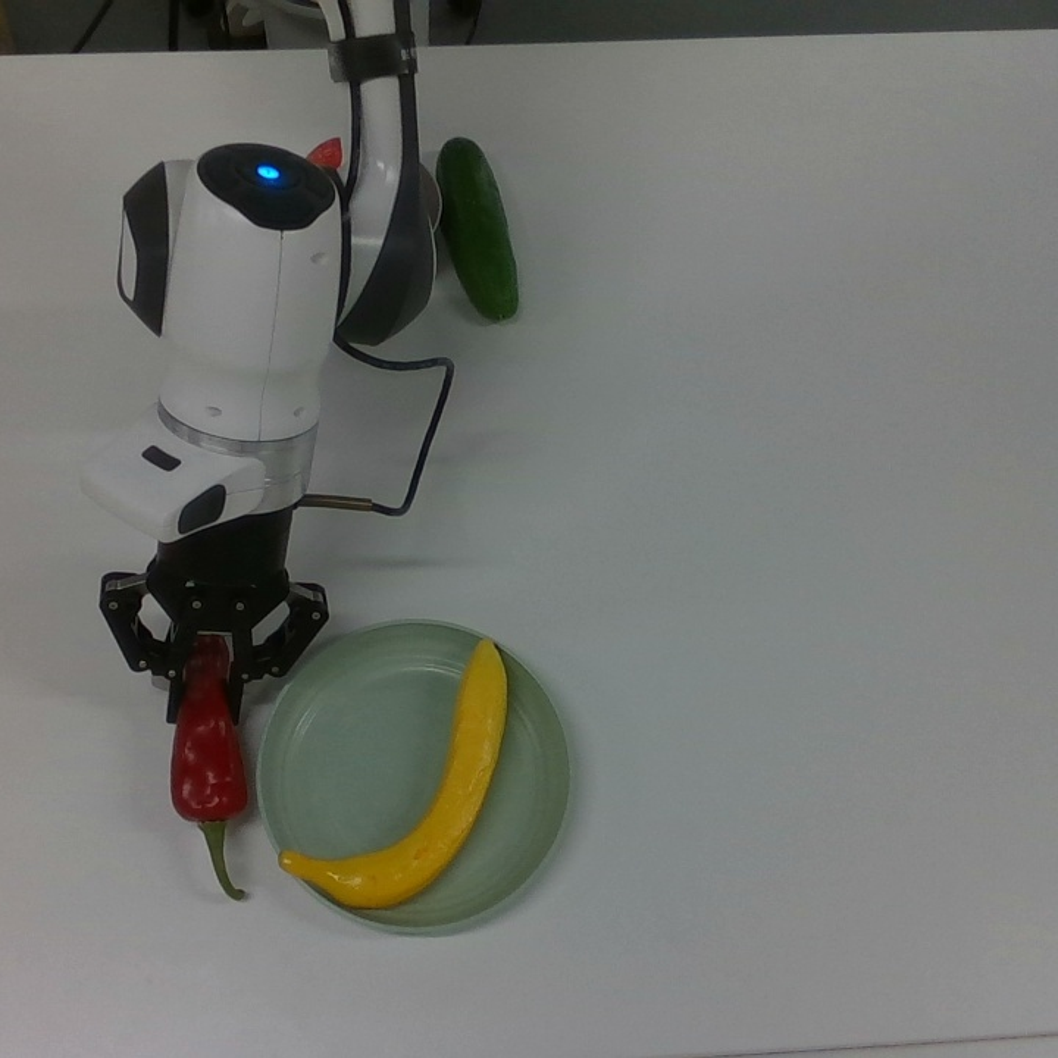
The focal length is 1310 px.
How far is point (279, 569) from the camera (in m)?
0.76
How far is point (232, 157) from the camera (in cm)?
64.5
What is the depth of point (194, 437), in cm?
68.4
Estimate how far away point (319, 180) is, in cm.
65.2
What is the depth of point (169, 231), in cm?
68.1
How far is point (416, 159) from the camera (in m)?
0.76
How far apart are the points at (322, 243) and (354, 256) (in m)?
0.10
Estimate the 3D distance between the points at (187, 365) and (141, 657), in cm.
20.6
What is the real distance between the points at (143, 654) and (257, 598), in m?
0.08
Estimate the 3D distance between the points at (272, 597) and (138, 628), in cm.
8.2
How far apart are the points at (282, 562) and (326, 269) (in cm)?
18.8
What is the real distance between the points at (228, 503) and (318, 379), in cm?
8.2
